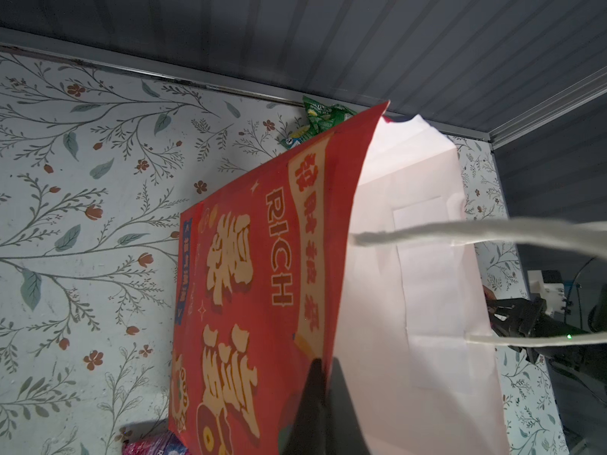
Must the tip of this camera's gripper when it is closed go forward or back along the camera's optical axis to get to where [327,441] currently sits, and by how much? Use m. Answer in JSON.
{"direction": "back", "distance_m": 0.033}

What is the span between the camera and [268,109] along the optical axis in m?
0.42

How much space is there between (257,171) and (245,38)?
1.034 feet

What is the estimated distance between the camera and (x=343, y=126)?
0.323 ft

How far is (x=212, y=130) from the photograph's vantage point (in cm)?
38.2

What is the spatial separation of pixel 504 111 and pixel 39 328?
0.91 m

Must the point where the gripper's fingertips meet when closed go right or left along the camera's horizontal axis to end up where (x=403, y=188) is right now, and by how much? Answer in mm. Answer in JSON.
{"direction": "right", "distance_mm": 78}

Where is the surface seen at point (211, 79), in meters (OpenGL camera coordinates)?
(-0.136, 0.210, -0.397)

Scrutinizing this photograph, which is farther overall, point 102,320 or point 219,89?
point 219,89

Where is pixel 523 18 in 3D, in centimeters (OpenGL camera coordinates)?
(33.8, 30.1, -36.4)

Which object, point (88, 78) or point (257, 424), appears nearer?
point (257, 424)

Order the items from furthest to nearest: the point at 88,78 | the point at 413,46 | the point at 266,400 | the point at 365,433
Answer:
the point at 413,46
the point at 88,78
the point at 365,433
the point at 266,400

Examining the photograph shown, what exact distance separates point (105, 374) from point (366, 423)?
27.4 cm

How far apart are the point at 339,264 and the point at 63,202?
0.36 metres

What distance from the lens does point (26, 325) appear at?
274 millimetres

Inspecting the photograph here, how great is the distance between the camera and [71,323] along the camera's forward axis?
0.29 metres

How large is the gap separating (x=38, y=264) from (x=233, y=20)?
0.35m

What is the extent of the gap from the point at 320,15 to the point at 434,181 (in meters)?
0.28

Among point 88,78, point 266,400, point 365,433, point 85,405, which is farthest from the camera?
point 88,78

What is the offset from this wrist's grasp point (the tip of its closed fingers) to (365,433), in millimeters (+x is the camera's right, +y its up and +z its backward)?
(36, -86, -81)

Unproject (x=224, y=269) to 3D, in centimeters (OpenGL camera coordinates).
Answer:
(-4.6, -2.3, -15.5)

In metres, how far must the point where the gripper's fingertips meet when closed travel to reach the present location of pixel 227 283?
0.08

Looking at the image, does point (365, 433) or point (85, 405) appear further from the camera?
point (85, 405)

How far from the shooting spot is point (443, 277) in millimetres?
210

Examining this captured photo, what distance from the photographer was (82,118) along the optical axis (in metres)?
0.33

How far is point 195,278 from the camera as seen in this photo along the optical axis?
20.9cm

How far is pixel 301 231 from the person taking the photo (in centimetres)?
10.0
